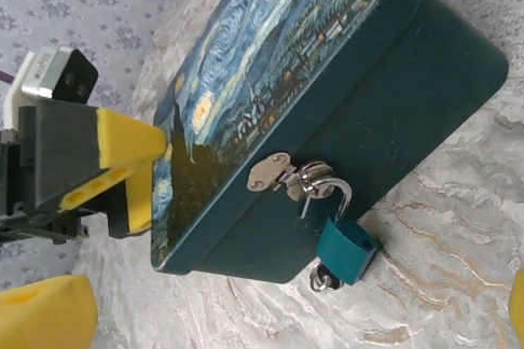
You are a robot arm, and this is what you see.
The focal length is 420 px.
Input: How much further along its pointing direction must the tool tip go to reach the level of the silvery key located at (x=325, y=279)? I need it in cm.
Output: Approx. 8.4 centimeters
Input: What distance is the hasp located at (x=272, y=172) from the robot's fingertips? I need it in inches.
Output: Approx. 3.0 inches
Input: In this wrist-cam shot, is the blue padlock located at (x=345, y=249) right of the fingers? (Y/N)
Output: Y
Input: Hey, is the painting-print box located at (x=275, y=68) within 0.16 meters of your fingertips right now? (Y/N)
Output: Y
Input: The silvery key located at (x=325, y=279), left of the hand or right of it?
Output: Right
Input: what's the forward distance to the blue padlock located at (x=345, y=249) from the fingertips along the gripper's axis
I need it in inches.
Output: Approx. 3.0 inches
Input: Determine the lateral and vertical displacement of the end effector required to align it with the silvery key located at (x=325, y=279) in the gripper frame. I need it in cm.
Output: 1.2 centimeters to the right, 7.9 centimeters down
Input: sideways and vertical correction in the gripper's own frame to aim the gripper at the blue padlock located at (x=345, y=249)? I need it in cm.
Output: 2.0 centimeters to the right, 5.2 centimeters down
